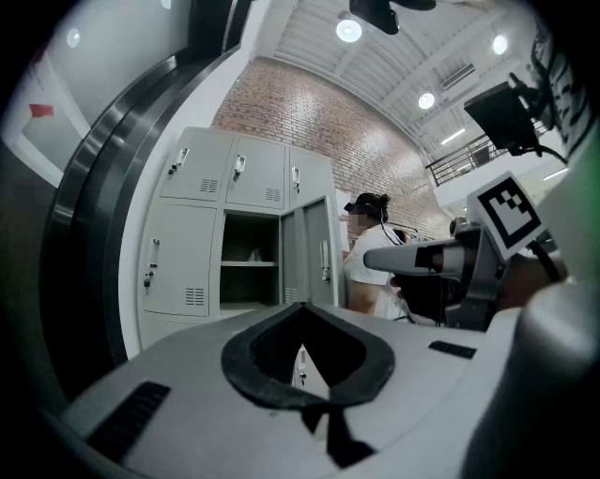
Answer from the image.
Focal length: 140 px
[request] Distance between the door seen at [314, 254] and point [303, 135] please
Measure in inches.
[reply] around 61.3 in
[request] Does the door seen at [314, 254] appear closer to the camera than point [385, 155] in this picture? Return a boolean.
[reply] true
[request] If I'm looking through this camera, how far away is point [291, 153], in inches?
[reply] around 29.2 in
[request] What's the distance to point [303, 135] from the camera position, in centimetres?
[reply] around 140.7 cm
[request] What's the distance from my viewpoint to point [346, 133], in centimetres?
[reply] around 183.3 cm
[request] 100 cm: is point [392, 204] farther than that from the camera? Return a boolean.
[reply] true
